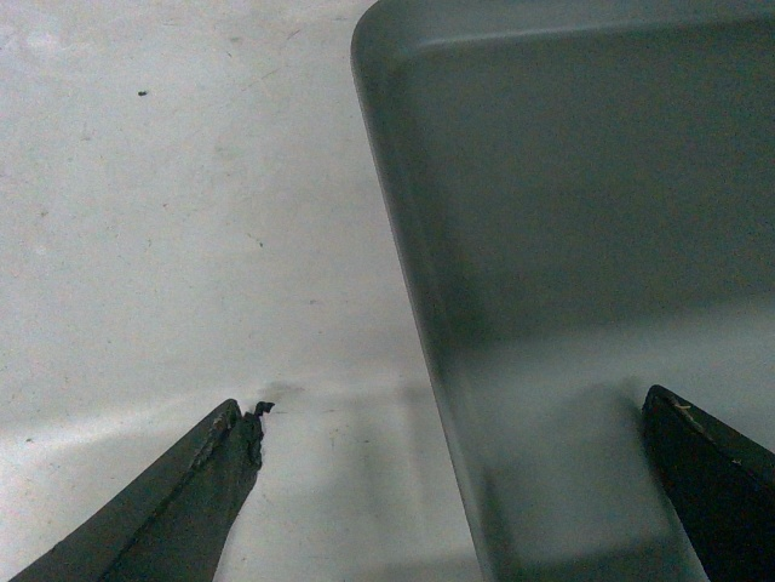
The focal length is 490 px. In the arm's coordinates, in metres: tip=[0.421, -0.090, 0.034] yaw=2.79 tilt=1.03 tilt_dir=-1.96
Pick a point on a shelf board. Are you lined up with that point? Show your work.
Shelf board: pixel (183, 243)
Going straight down, the gripper lands at: (433, 423)
Error right in the image ≈ -0.064 m
Error up in the image ≈ 0.050 m
Image right, in the arm's axes = (cos(yaw), sin(yaw)) = (cos(2.79), sin(2.79)) = (-0.939, 0.344)
Image up, in the arm's axes = (-sin(yaw), cos(yaw)) = (-0.344, -0.939)
Move = error right × image right + error up × image up = -0.064 × (-0.939, 0.344) + 0.050 × (-0.344, -0.939) = (0.043, -0.069) m
New position = tip + move = (0.421, -0.090) + (0.043, -0.069) = (0.464, -0.159) m
Length of the move = √(0.043² + (-0.069)²) = 0.081 m
Lined up (within 0.02 m)? 0.081 ≥ 0.02, so no
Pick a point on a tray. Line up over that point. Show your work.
Tray: pixel (581, 243)
Going straight down, the gripper lands at: (433, 423)
Error right in the image ≈ 0.042 m
Error up in the image ≈ 0.046 m
Image right, in the arm's axes = (cos(yaw), sin(yaw)) = (cos(2.79), sin(2.79)) = (-0.939, 0.344)
Image up, in the arm's axes = (-sin(yaw), cos(yaw)) = (-0.344, -0.939)
Move = error right × image right + error up × image up = 0.042 × (-0.939, 0.344) + 0.046 × (-0.344, -0.939) = (-0.055, -0.029) m
New position = tip + move = (0.421, -0.090) + (-0.055, -0.029) = (0.366, -0.119) m
Length of the move = √((-0.055)² + (-0.029)²) = 0.062 m
Lined up before moving (within 0.02 m)? 0.062 ≥ 0.02, so no
